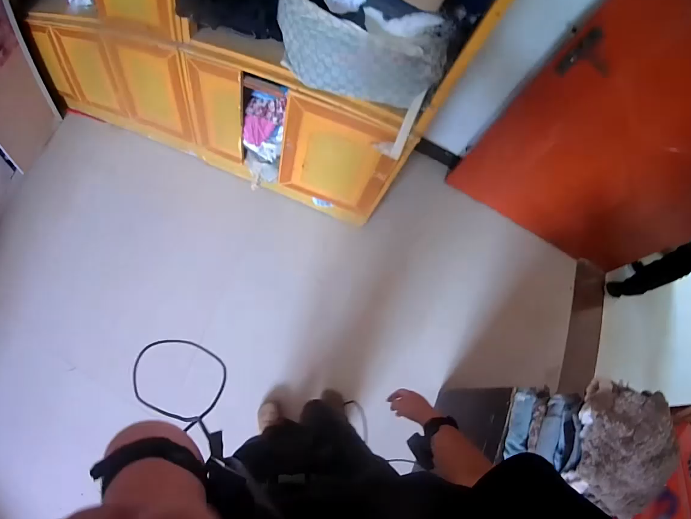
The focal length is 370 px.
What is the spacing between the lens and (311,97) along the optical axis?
3.173ft

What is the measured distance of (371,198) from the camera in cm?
132.5

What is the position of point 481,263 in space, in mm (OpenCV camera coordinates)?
(658, 16, 1719)

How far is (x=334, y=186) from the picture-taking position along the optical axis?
131.5 centimetres

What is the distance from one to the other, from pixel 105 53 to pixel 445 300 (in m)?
1.81

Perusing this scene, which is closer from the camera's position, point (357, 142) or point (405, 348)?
point (357, 142)

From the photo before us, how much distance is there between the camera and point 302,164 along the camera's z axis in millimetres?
1260

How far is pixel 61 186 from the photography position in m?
1.33

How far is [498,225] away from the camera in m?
1.75

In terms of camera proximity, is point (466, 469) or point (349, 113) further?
point (349, 113)

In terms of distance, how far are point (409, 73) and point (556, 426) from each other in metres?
0.98

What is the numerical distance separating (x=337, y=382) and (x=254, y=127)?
3.343ft

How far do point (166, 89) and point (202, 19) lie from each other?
1.362 ft

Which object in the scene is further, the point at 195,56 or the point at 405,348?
the point at 405,348

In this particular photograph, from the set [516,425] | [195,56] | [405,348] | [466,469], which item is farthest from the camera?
[405,348]

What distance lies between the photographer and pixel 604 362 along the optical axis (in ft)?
5.24

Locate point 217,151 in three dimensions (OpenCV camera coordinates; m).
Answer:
(-0.521, -0.432, 1.395)

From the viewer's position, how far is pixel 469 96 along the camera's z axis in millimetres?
1567

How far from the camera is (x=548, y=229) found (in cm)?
169.2

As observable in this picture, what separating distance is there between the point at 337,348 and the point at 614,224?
4.828 feet

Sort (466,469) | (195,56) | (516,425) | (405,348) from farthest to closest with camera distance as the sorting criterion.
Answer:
1. (405,348)
2. (195,56)
3. (516,425)
4. (466,469)

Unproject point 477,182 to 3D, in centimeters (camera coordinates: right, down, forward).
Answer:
(61.9, -37.2, 165.8)

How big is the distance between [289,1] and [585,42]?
88.3 cm
